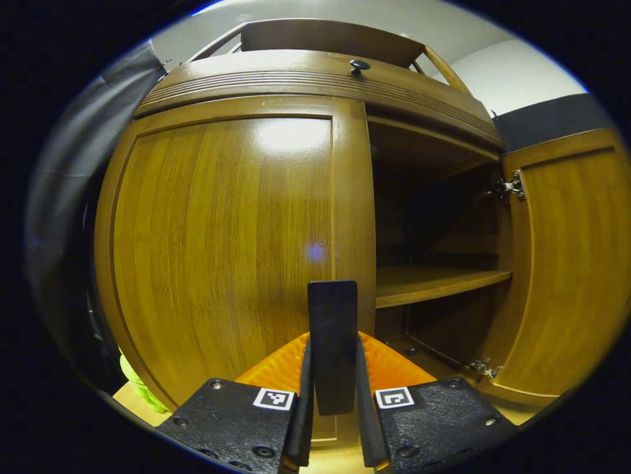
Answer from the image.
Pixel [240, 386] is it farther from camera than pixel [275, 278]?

No

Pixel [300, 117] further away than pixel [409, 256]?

No

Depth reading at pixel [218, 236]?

It's roughly 14.7 centimeters from the lens.

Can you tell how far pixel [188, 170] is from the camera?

14.5 centimeters or so.

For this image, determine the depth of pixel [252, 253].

It's 15.1 centimeters away.

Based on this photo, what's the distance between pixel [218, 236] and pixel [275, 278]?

Best guess: 5.6 centimeters.

